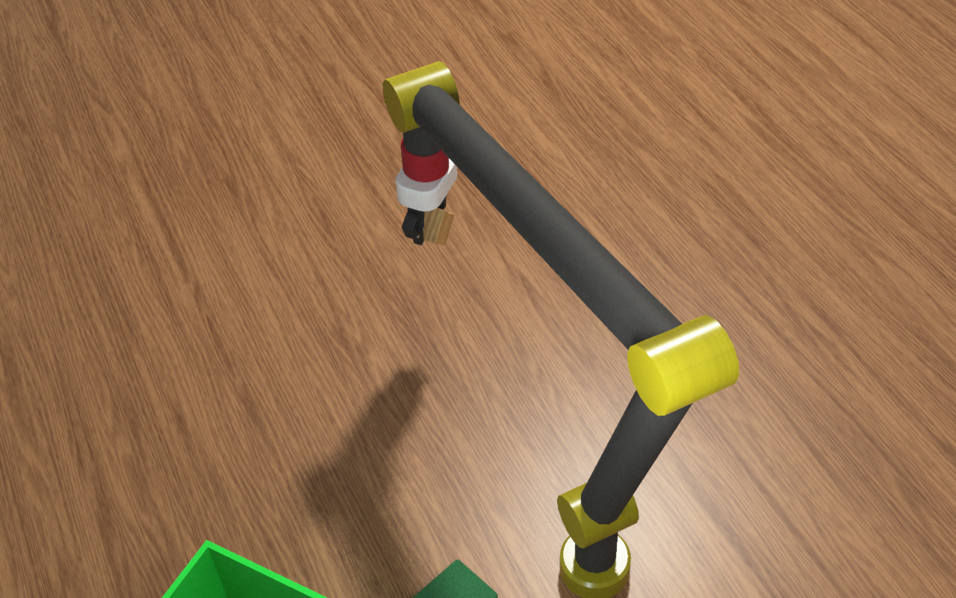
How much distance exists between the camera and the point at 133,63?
2.21m

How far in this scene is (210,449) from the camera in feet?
5.32

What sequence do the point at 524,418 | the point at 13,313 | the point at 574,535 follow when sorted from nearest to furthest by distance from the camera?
the point at 574,535, the point at 524,418, the point at 13,313

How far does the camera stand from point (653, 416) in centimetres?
107.4

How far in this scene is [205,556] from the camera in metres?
1.38

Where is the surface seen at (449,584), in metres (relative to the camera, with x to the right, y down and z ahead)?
(-0.033, 0.332, 1.438)

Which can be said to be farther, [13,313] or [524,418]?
[13,313]

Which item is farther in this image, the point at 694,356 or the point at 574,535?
the point at 574,535

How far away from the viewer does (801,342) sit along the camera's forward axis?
1.70m

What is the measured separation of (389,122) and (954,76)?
955 millimetres

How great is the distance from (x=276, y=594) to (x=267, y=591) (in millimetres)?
15

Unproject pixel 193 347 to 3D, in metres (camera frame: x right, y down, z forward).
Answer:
(-0.402, 0.069, 1.745)

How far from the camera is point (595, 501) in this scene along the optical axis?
1.30m

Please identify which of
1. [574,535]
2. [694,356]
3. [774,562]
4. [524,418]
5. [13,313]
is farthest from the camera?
[13,313]

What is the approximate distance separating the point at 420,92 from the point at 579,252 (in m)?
0.36

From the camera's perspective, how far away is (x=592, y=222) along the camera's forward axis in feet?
6.17

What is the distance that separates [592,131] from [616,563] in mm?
826

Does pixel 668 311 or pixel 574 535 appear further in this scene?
pixel 574 535

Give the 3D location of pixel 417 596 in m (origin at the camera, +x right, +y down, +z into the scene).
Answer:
(-0.070, 0.344, 1.429)

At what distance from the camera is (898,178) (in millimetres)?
1918

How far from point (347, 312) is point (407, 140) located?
398mm

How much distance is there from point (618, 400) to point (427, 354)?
27.3 centimetres

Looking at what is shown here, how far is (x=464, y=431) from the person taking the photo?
1624mm
